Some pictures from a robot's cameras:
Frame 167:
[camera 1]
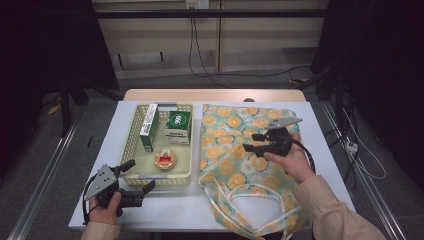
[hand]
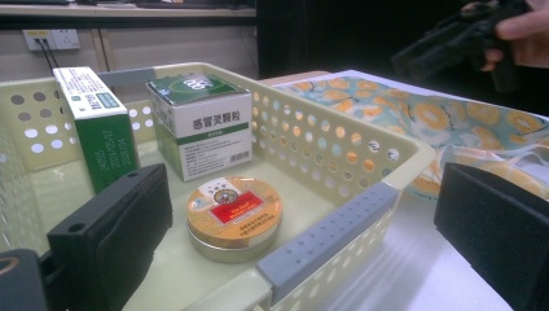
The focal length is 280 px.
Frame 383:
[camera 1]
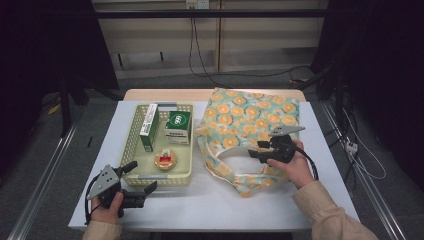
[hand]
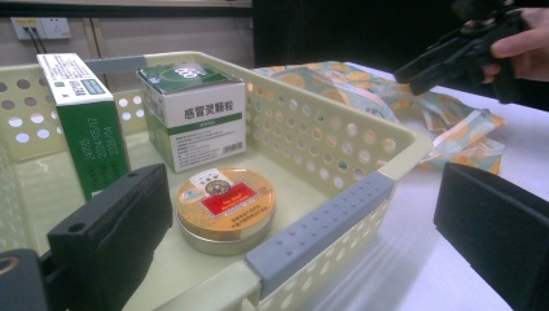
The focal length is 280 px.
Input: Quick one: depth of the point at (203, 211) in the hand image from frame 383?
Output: 18.9 centimeters
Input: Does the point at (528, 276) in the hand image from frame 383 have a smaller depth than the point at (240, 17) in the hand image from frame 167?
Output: Yes
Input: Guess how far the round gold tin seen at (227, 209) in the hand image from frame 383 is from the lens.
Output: 19.1 centimeters
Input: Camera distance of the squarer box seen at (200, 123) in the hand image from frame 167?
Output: 24.8 centimeters
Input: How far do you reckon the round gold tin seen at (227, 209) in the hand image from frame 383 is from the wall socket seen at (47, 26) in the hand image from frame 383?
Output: 141.2 centimeters
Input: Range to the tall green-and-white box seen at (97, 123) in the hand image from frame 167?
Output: 16.2 centimeters
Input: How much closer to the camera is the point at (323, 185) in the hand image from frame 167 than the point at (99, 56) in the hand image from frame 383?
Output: 106.2 centimeters
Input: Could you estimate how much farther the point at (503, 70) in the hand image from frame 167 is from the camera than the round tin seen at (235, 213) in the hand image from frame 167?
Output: 13.4 centimeters
